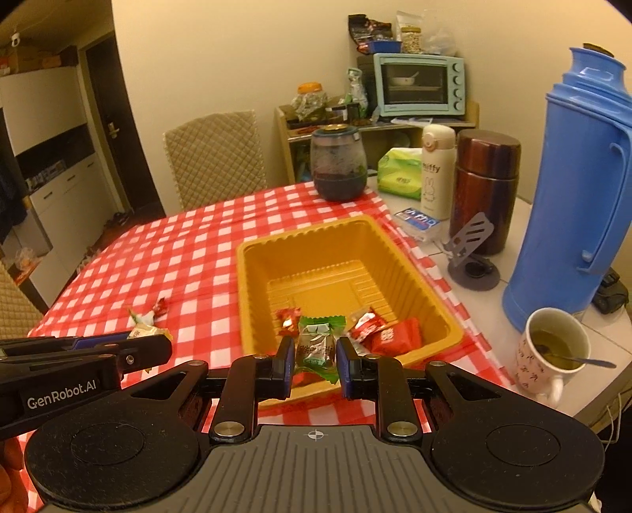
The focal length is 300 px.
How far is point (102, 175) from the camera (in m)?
2.445
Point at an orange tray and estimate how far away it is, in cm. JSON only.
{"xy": [343, 266], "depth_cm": 47.0}
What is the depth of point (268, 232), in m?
0.586
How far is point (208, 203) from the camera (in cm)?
127.8
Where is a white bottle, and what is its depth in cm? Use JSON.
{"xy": [437, 139], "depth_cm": 45.1}
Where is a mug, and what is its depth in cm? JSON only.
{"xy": [538, 376], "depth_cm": 22.0}
